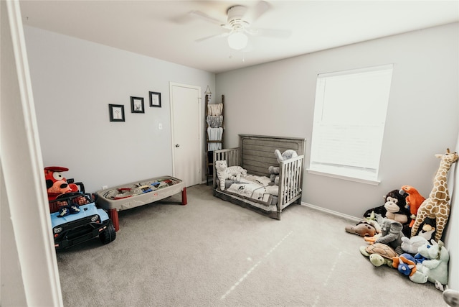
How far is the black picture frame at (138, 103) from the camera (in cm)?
325.0
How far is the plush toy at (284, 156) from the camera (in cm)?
315.0
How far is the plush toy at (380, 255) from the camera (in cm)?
201.2
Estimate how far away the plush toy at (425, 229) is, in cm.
202.9
